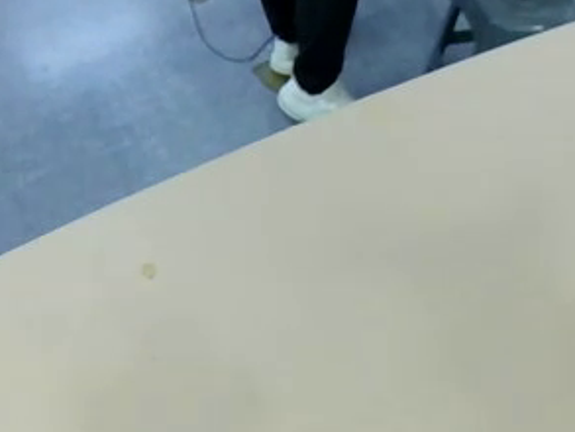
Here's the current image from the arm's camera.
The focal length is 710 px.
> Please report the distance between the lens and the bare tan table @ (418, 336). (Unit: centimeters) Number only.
71.2
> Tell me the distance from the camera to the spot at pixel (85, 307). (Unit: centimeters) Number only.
73.9
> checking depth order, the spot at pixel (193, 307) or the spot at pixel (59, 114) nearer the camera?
spot at pixel (193, 307)
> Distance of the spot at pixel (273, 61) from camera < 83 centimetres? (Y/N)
N
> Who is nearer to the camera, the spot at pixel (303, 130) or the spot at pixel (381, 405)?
spot at pixel (381, 405)
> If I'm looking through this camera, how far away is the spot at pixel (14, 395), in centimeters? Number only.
68.7
